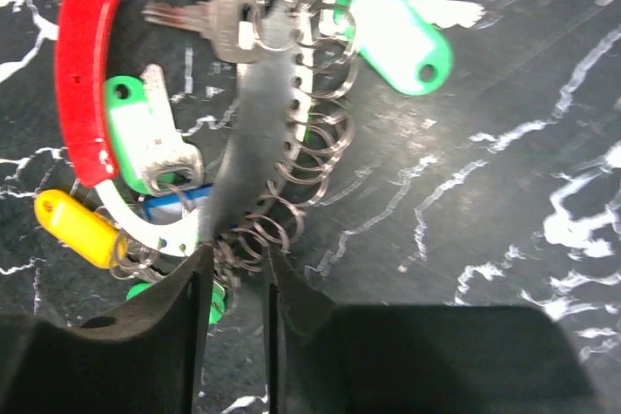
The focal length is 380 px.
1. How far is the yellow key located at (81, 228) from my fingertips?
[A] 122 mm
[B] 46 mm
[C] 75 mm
C
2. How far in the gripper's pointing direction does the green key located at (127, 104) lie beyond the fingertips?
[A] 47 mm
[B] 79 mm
A
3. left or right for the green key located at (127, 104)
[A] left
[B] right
A
